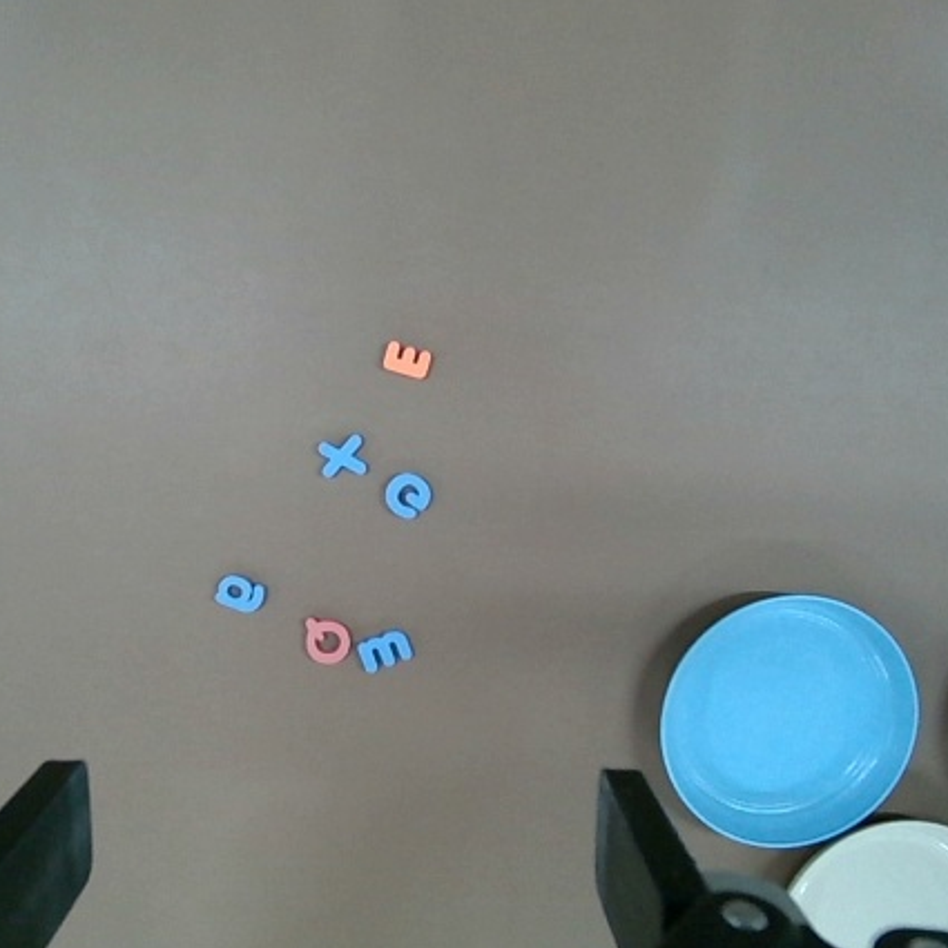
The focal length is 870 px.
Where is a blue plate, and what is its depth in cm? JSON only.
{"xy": [790, 703], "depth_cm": 66.2}
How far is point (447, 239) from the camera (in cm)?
62.0
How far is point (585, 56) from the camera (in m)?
0.609
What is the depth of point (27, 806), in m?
0.131
